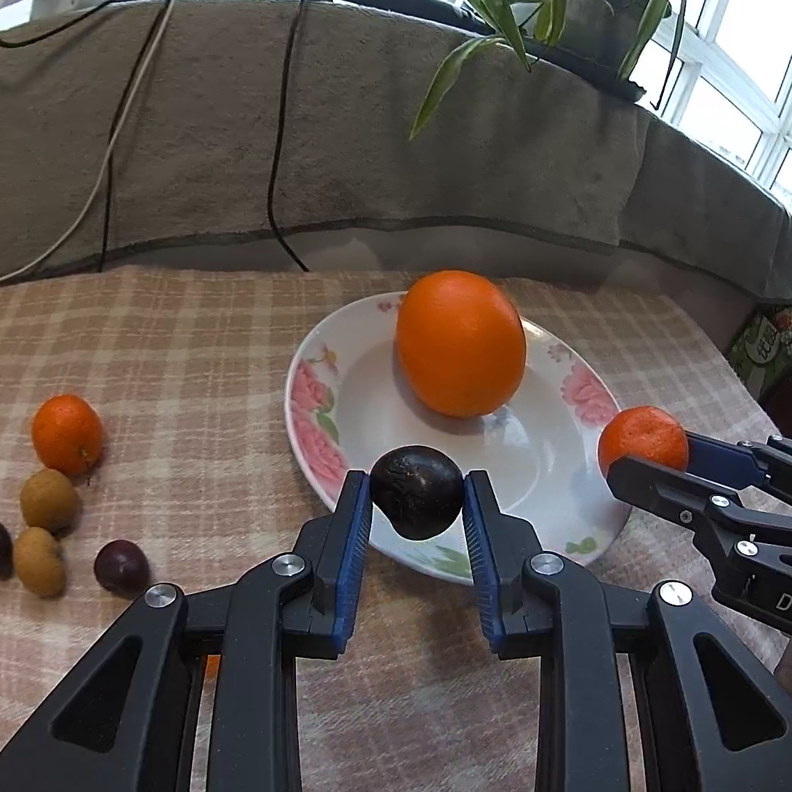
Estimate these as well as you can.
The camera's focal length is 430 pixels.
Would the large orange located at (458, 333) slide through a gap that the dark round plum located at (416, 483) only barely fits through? no
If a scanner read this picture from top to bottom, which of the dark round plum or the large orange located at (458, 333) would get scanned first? the large orange
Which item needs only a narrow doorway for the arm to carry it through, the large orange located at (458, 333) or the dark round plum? the dark round plum
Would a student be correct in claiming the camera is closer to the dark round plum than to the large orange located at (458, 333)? yes
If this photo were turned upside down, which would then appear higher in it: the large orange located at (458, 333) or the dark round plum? the dark round plum
